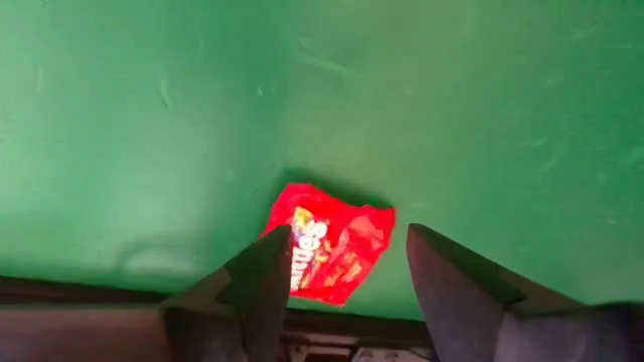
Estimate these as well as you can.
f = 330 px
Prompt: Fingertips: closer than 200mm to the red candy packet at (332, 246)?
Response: Yes.

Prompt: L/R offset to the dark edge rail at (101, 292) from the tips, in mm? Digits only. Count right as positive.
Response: -137

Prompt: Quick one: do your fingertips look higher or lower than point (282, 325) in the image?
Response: Higher.

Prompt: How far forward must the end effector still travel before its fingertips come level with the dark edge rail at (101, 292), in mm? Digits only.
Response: 54

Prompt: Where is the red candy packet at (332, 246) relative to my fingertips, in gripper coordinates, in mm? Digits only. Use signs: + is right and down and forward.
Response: -6, 36, 56

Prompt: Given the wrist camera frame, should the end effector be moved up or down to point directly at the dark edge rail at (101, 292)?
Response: down

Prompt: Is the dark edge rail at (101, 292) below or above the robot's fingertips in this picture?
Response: Below.

